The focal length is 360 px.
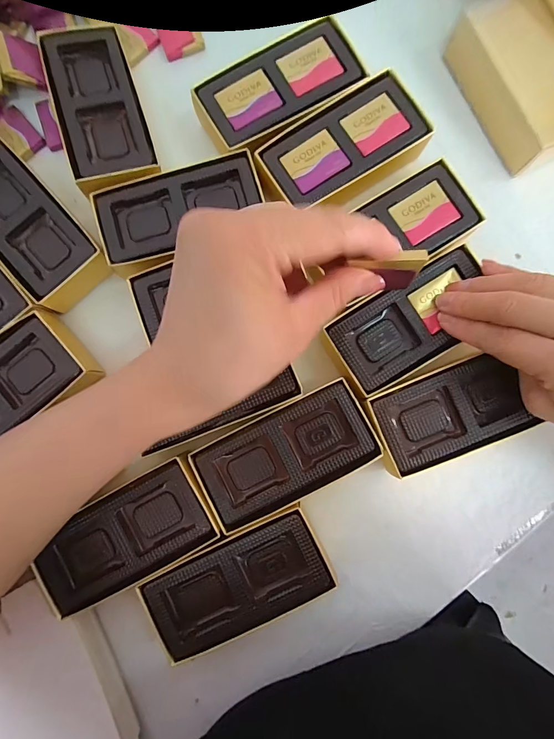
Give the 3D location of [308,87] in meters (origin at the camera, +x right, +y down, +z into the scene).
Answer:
(0.022, -0.199, 0.253)

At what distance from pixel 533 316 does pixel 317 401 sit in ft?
0.43

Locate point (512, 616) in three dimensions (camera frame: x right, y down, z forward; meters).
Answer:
(0.606, 0.638, 0.924)

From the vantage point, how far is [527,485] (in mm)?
260

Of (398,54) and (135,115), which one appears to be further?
(398,54)

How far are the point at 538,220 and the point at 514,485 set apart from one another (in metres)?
0.20

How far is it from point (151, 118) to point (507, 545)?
41.7 centimetres

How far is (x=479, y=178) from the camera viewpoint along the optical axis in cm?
27.8

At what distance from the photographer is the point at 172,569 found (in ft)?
0.74

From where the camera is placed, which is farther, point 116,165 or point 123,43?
point 123,43

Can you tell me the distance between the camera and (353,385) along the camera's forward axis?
234 millimetres

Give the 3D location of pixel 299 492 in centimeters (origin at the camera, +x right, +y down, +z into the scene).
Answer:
(1.5, 8.1, 23.7)

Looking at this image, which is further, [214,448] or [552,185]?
[552,185]

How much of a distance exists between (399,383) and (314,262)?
0.13 metres

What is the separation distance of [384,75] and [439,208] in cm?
10.4

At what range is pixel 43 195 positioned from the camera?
0.24 m

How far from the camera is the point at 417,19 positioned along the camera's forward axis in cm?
29.1

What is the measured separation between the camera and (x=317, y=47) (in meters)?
0.25

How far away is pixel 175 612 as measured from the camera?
0.23m

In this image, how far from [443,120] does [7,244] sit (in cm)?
33.7

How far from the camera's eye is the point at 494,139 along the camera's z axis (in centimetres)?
27.6
